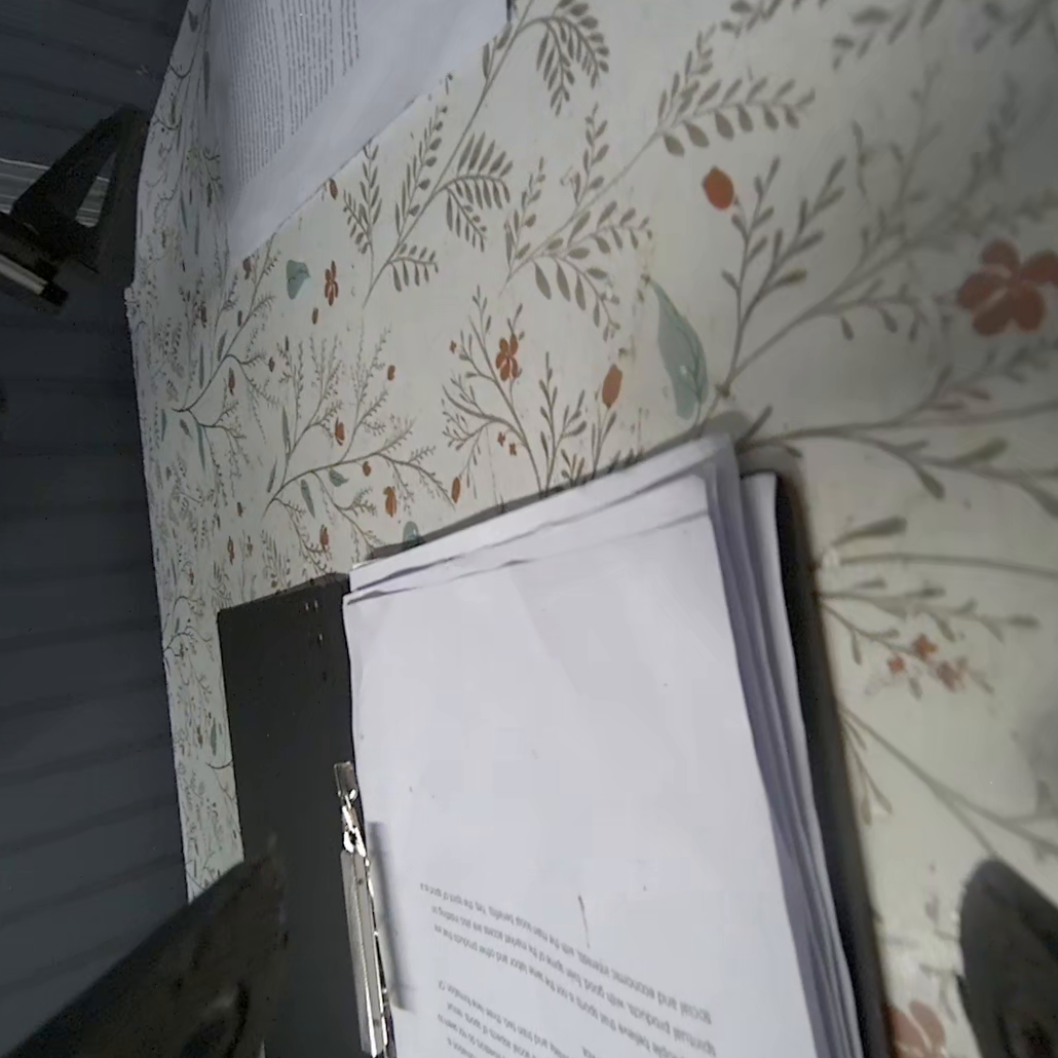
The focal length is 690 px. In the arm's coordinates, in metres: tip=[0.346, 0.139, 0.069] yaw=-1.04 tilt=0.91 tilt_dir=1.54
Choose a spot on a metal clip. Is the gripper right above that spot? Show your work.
Metal clip: at (361, 892)
Where the gripper would land: (838, 777)
Offset right in the picture ≈ -0.196 m
Offset up in the picture ≈ -0.096 m
Picture right, in the arm's axes = (cos(yaw), sin(yaw)) = (cos(-1.04), sin(-1.04)) = (0.506, -0.862)
Picture up, in the arm's axes = (-sin(yaw), cos(yaw)) = (0.862, 0.506)
Move = offset right * picture right + offset up * picture up = -0.196 * (0.506, -0.862) + (-0.096) * (0.862, 0.506) = (-0.182, 0.120) m
Goal = tip + move = (0.346, 0.139) + (-0.182, 0.120) = (0.164, 0.259) m
Length of the move = sqrt((-0.182)^2 + 0.120^2) = 0.218 m
Lined up (within 0.02 m)? 0.218 >= 0.02, so no
